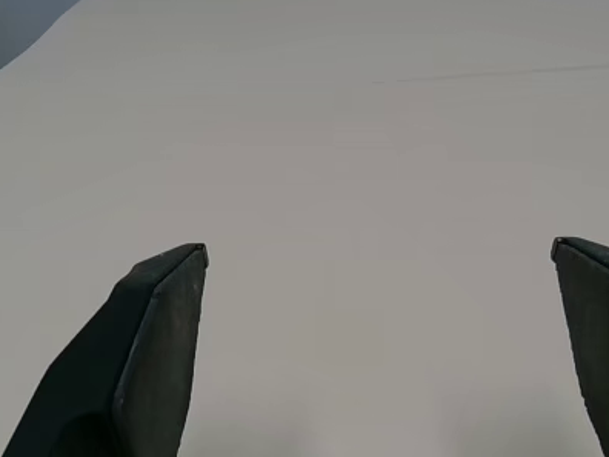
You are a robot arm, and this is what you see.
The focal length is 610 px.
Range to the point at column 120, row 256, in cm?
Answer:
24.6 centimeters
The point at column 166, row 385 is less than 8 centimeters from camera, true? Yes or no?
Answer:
no
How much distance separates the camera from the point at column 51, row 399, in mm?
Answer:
76 millimeters
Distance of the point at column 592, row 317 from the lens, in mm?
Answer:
107 millimeters
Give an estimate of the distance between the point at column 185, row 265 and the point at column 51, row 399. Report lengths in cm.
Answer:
3.7 centimeters
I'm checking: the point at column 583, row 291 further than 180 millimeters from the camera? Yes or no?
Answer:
no
